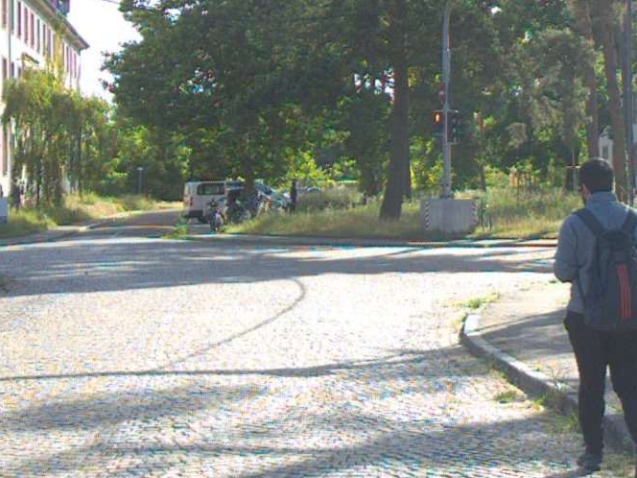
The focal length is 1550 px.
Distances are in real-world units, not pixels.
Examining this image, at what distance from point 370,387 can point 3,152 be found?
6605 centimetres

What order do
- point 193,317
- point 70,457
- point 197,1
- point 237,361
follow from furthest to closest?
point 197,1, point 193,317, point 237,361, point 70,457

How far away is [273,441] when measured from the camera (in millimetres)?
9700

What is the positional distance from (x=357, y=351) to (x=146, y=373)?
104 inches

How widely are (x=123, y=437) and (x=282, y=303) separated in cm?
1098

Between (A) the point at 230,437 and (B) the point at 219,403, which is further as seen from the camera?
(B) the point at 219,403

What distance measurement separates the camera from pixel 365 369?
13.7 metres

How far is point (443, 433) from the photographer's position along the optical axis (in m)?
10.0

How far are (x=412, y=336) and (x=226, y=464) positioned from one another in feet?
27.0

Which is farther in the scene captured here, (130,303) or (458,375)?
(130,303)

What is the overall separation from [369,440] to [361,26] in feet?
128

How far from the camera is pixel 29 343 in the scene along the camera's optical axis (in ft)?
53.3

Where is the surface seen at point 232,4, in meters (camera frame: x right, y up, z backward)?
(-3.36, 8.78, -60.58)

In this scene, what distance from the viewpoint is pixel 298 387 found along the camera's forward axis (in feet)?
40.2

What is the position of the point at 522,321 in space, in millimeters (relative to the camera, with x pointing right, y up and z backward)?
(2279, -876, -17320)

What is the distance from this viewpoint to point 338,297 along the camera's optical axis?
22171 mm

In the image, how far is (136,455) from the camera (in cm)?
919

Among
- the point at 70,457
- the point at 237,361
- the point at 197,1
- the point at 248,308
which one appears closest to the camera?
the point at 70,457

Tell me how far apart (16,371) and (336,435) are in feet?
15.4

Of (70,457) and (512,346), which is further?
(512,346)

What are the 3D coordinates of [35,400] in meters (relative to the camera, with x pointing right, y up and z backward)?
(-2.12, -1.15, -11.69)

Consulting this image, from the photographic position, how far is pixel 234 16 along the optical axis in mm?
60683

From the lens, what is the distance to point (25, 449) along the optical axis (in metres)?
9.57
